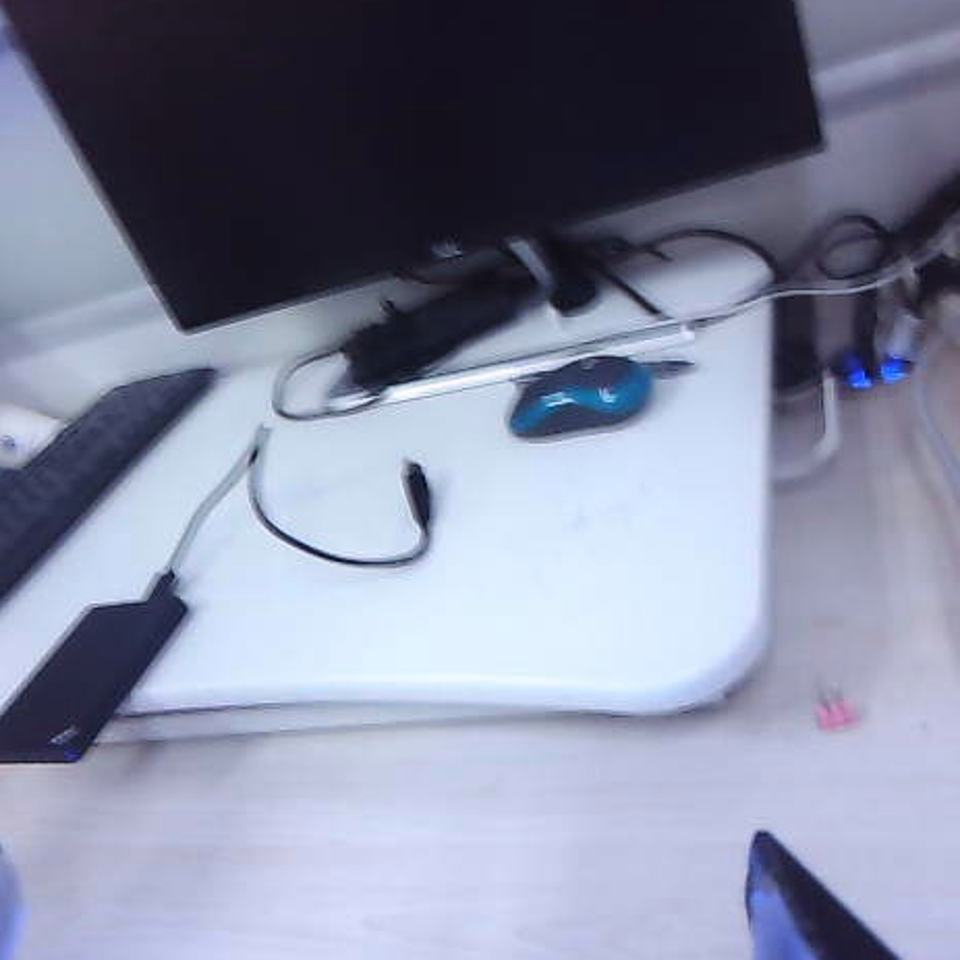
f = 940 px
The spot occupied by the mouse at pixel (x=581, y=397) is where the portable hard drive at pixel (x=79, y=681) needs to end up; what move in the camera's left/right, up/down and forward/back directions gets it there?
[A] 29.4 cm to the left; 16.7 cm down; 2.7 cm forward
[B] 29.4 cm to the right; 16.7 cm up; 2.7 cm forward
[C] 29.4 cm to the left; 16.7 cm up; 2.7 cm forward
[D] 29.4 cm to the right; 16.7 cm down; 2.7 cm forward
[B]
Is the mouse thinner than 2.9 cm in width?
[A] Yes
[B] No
[B]
